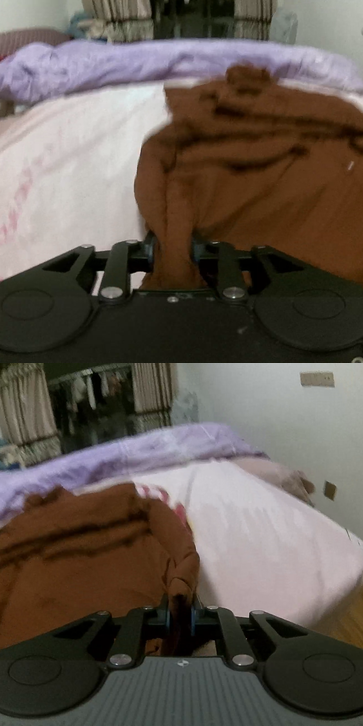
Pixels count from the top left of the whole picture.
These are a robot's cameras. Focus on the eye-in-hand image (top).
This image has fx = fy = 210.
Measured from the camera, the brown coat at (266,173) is 221 mm away.
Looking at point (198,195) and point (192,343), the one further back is point (198,195).
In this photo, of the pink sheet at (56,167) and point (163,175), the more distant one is the pink sheet at (56,167).
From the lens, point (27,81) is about 577 mm away.
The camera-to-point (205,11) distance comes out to 2566 mm.
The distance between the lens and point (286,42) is 1938 mm.
